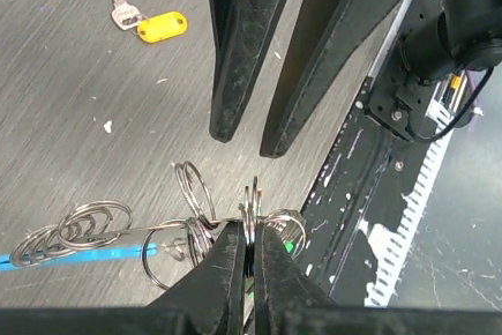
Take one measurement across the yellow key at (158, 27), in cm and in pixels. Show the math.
Real span ≈ 4.8 cm
Edges: (138, 35), (185, 19)
Span in the image = √((185 - 138)² + (35 - 19)²) = 50 px
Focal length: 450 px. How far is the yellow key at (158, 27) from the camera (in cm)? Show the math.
Depth = focal length · real span / span in the image = 450 · 4.8 / 50 = 43.2 cm
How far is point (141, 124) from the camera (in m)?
0.396
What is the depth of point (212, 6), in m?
0.145
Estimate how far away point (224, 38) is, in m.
0.141
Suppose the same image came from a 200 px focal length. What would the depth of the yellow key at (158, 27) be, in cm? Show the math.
Depth = focal length · real span / span in the image = 200 · 4.8 / 50 = 19.2 cm
